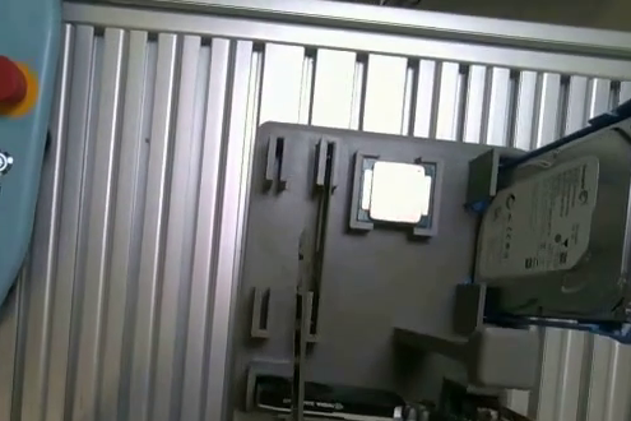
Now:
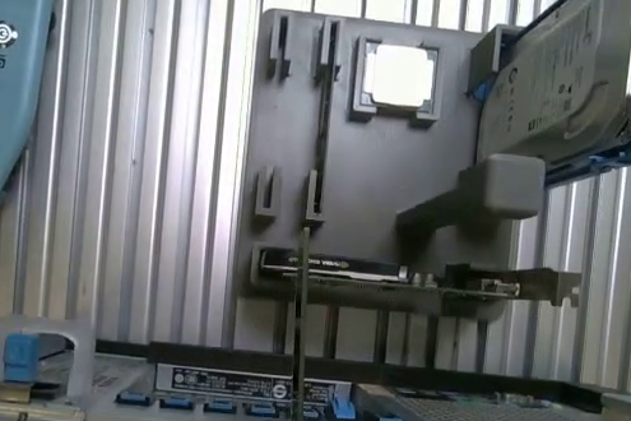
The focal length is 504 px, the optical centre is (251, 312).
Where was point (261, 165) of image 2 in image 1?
[257, 282]
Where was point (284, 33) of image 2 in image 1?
[280, 153]
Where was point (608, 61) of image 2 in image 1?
[603, 229]
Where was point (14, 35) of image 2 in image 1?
[10, 161]
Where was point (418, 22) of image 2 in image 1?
[416, 133]
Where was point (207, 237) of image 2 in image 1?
[203, 351]
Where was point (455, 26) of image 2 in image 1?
[453, 136]
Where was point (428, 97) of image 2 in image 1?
[426, 213]
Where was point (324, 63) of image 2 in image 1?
[320, 183]
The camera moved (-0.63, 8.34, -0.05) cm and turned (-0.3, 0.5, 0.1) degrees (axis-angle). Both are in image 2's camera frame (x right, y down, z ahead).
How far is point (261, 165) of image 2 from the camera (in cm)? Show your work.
In image 1: (257, 282)
Lens distortion: small
Without the rotation = (257, 282) rotated by (0.3, -0.5, -0.1) degrees = (253, 279)
Parallax in y = 279 - 165 = 114 px
Pixels from centre = 279 - 312 = -33 px
Depth = (focal length × move down - pixels from centre × move ahead) / parallax = (504 × 8.34 - (-33) × (-0.05)) / 114 = (4203.36 - 1.65) / 114 = 4201.71 / 114 = 36.9 cm
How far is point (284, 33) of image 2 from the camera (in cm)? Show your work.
In image 1: (280, 153)
Lens distortion: small
Without the rotation = (280, 153) rotated by (0.3, -0.5, -0.1) degrees = (275, 150)
Parallax in y = 150 - 33 = 117 px
Pixels from centre = 150 - 312 = -162 px
Depth = (focal length × move down - pixels from centre × move ahead) / parallax = (504 × 8.34 - (-162) × (-0.05)) / 117 = (4203.36 - 8.1) / 117 = 4195.26 / 117 = 35.9 cm
